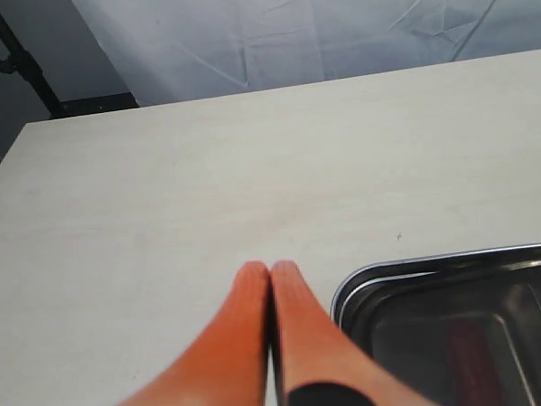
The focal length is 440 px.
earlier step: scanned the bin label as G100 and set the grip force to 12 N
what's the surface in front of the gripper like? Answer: it's a pale, mostly bare tabletop.
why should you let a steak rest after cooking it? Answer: resting helps the meat hold on to its juices when you cut it.
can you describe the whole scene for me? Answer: an orange gripper is reaching over a pale, mostly empty table. a black tray with something dark red showing in it sits at the lower right. behind the table there's a whitish sheet, with a black pole at the upper left.
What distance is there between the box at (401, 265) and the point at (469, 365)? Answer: ~3.2 in
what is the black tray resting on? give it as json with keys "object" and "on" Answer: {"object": "black tray", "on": "table"}
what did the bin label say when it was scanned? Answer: G100
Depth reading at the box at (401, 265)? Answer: ~12.1 in
